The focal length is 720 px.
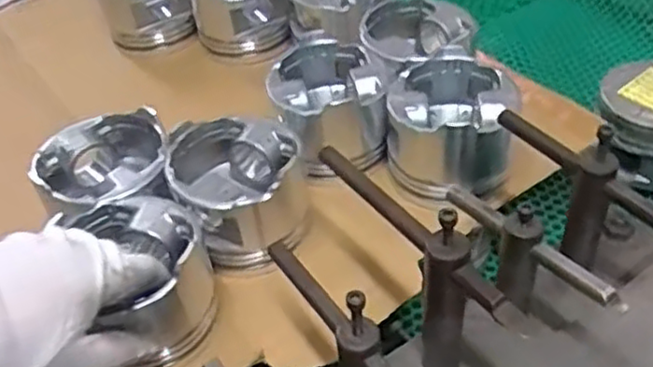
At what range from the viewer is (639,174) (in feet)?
2.283

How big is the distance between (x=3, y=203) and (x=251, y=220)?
0.293m

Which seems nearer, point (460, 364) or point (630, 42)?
point (460, 364)

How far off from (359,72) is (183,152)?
16.2 centimetres

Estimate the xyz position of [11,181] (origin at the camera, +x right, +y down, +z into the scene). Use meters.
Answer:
(-0.290, -0.002, 0.656)

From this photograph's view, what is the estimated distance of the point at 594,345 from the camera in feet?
1.464

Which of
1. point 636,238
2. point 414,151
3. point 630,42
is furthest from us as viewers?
point 630,42

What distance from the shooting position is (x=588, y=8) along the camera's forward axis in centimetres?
102.0

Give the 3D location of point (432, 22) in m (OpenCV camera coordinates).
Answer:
(0.100, -0.151, 0.675)

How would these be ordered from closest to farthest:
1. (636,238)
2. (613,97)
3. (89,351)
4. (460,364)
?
(89,351)
(460,364)
(636,238)
(613,97)

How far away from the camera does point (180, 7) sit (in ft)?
2.551

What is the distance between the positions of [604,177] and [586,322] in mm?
96

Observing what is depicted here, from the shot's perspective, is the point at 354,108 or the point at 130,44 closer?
the point at 354,108

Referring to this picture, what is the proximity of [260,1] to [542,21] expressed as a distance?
1.462 feet

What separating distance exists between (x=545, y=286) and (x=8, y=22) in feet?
2.139

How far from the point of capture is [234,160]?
0.566 meters

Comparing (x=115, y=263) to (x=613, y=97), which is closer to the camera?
(x=115, y=263)

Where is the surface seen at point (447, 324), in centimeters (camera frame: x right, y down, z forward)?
(7.0, 8.1, 41.2)

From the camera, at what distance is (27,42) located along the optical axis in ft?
2.641

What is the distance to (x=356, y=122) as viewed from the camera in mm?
577

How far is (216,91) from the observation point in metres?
0.809

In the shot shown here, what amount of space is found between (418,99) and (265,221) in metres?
0.155

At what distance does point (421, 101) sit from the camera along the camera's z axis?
566mm
